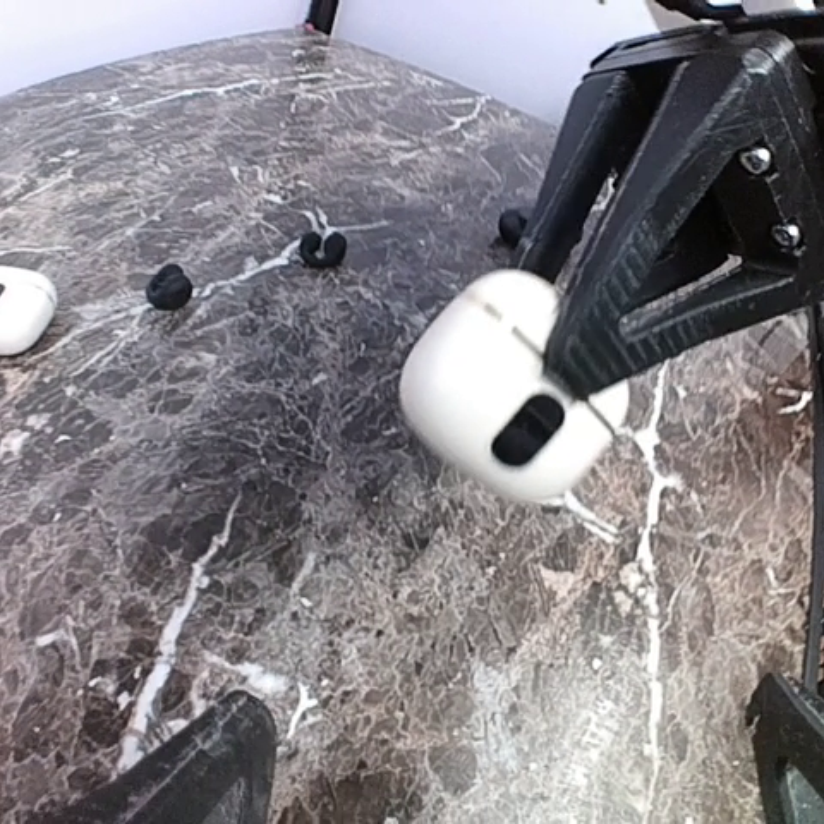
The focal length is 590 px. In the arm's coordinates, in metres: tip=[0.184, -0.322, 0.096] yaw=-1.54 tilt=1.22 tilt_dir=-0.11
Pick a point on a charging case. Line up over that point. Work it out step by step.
Charging case: pixel (9, 301)
Going straight down, the gripper lands at: (413, 789)
Gap right in the image ~ -0.202 m
Gap up in the image ~ 0.140 m
Image right, in the arm's axes = (cos(yaw), sin(yaw)) = (cos(-1.54), sin(-1.54)) = (0.031, -1.000)
Image up, in the arm's axes = (-sin(yaw), cos(yaw)) = (1.000, 0.031)
Move = gap right * image right + gap up * image up = -0.202 * (0.031, -1.000) + 0.140 * (1.000, 0.031) = (0.134, 0.206) m
Target = tip + move = (0.184, -0.322) + (0.134, 0.206) = (0.318, -0.116) m
Distance to move = sqrt(0.134**2 + 0.206**2) = 0.246 m
Lined up before the move (within 0.02 m)? 0.246 >= 0.02, so no
